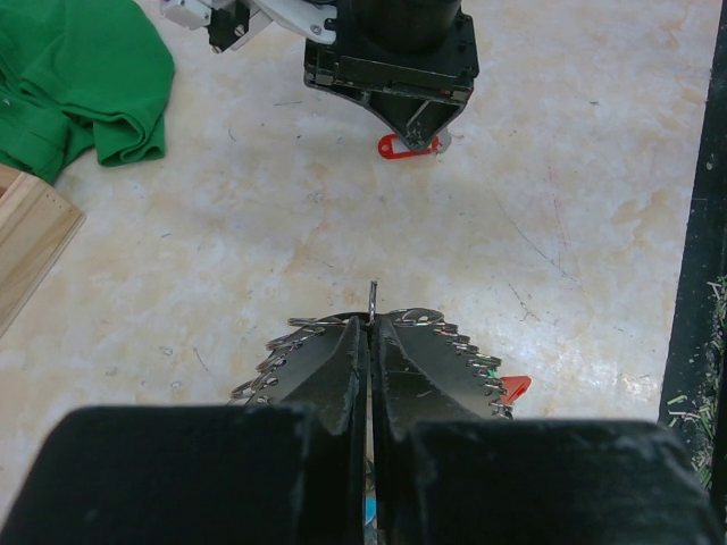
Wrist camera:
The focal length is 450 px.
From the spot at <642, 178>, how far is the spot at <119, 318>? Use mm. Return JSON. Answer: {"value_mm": 401}
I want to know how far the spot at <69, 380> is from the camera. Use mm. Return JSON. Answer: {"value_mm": 296}
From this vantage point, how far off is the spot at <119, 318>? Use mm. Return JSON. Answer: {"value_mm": 312}
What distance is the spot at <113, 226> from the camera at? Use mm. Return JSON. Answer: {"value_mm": 343}
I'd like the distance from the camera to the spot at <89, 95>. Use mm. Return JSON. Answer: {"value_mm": 365}
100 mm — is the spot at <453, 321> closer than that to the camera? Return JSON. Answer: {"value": false}
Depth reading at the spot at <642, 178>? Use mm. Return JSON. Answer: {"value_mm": 338}
